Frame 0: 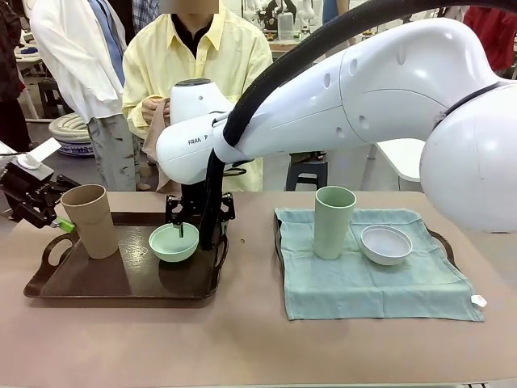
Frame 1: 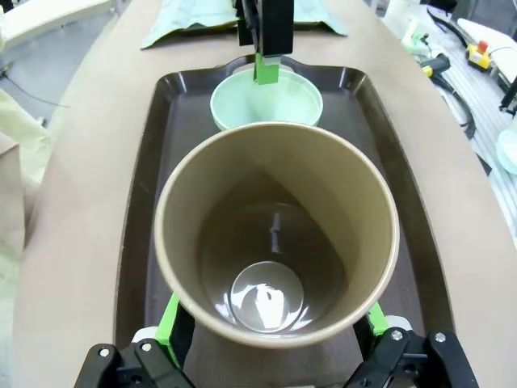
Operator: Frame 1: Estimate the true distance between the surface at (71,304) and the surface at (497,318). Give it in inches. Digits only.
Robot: 17.2
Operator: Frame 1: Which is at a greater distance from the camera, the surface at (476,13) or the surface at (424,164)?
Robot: surface at (476,13)
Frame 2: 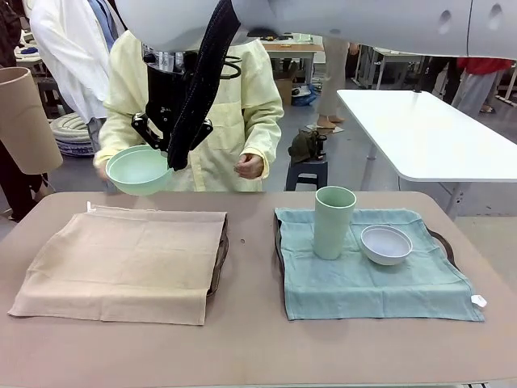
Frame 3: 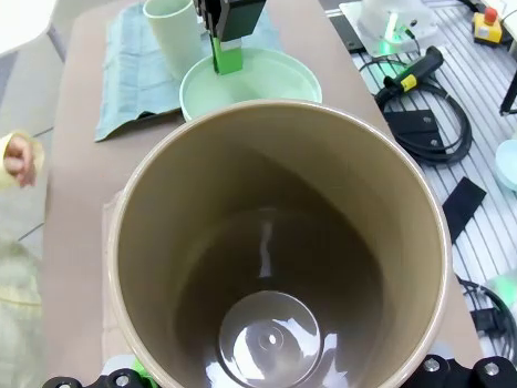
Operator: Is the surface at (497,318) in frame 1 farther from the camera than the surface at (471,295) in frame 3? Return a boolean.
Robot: False
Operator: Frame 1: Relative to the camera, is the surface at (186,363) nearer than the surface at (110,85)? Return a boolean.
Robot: True
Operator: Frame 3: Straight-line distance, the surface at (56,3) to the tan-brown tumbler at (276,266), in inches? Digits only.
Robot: 48.8
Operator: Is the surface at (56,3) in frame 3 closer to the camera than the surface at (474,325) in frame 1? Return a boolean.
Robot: False
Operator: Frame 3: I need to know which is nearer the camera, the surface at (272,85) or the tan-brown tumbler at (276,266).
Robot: tan-brown tumbler at (276,266)
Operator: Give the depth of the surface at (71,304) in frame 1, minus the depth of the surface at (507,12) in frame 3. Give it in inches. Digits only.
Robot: -26.3
